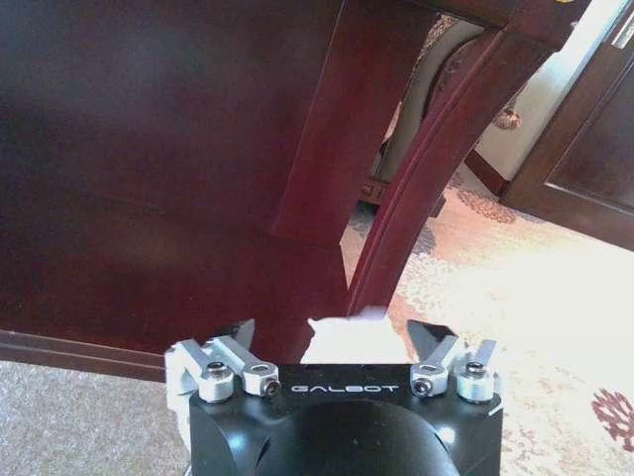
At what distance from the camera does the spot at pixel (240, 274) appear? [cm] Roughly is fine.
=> Approx. 84 centimeters.
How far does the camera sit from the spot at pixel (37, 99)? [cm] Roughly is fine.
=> Approx. 76 centimeters.
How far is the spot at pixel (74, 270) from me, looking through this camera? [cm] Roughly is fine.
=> Approx. 71 centimeters.
